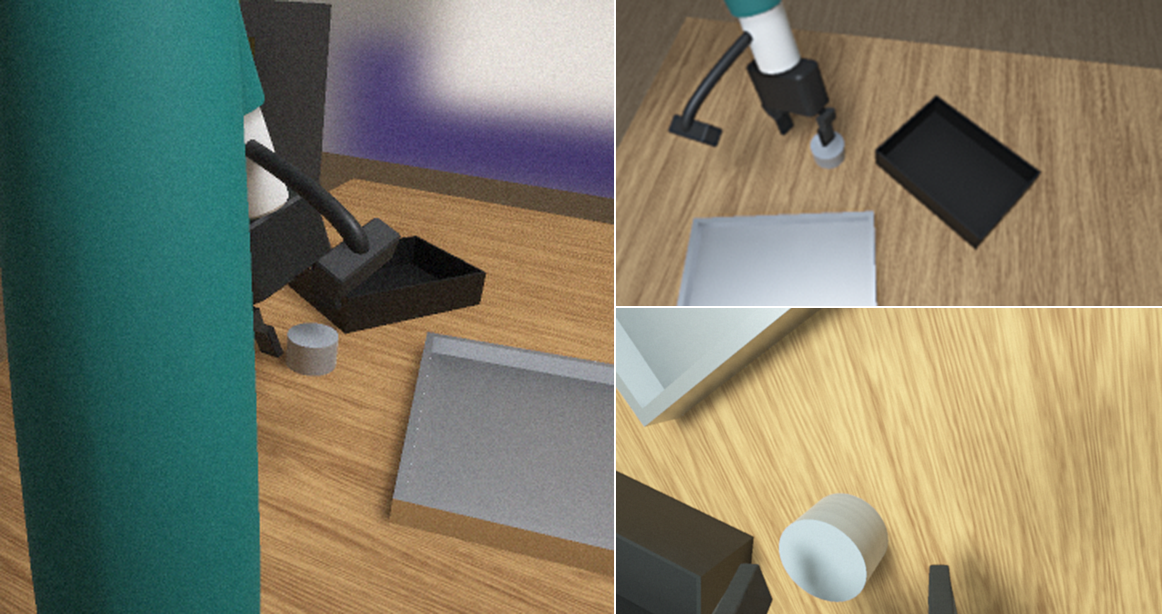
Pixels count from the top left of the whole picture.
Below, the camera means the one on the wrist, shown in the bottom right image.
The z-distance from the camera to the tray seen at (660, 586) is 0.273 m.
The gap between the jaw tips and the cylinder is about 0.025 m.
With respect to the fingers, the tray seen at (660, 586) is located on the left.
